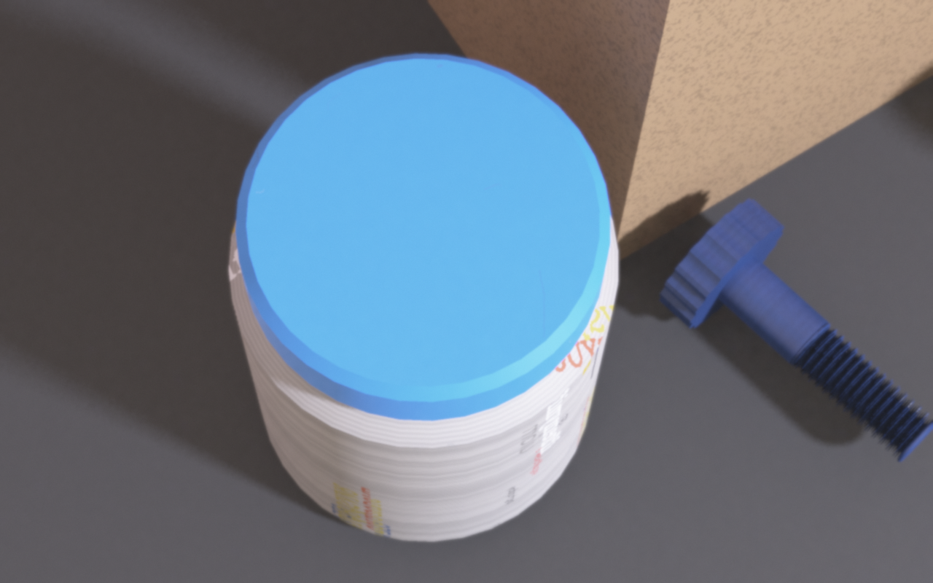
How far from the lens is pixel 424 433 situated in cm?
36.2

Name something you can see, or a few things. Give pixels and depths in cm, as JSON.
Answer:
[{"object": "bolt", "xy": [786, 322], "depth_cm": 43.1}]

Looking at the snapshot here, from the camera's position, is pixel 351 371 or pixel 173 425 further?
pixel 173 425

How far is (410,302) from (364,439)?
0.092 ft

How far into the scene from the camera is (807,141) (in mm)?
460

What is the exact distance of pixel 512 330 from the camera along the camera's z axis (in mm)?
350

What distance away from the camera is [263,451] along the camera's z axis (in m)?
0.440

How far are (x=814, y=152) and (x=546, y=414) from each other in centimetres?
12.5

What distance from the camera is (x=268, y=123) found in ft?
1.530

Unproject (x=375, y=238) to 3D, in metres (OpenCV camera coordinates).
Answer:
(-0.015, -0.009, 0.355)

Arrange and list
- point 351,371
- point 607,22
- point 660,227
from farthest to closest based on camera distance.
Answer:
point 660,227
point 607,22
point 351,371

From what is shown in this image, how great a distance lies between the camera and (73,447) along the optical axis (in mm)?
440

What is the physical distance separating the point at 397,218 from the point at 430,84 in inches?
1.01

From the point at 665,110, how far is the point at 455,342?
6.9cm

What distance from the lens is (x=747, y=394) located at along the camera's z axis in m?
0.446

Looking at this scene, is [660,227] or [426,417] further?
[660,227]

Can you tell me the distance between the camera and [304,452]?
397mm

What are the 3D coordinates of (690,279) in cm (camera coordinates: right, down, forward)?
(4.6, -0.2, 42.9)
